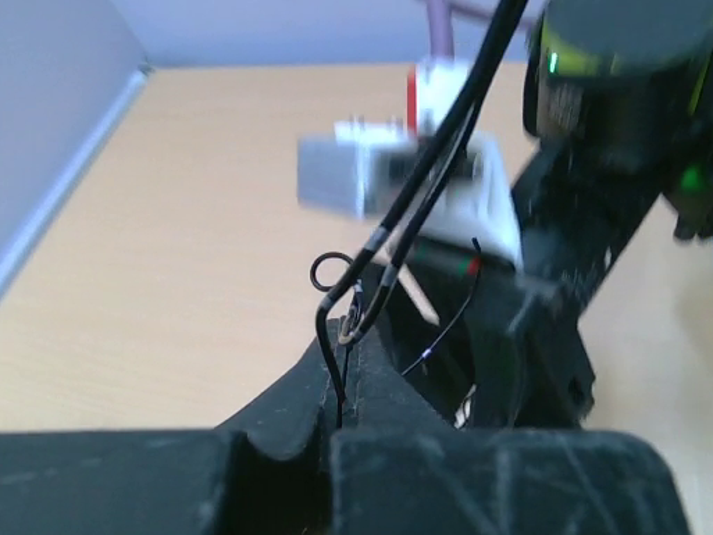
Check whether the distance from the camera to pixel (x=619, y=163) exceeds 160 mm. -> yes
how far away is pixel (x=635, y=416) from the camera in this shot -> Pixel (x=635, y=416) sits 392 mm from the camera.
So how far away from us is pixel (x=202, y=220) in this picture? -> The estimated depth of pixel (x=202, y=220) from the camera is 602 mm.
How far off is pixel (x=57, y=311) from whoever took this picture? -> In this image, the depth of pixel (x=57, y=311) is roughly 576 mm.
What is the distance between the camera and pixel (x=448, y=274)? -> In this image, the depth of pixel (x=448, y=274) is roughly 205 mm.
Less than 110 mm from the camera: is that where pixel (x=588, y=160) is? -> no
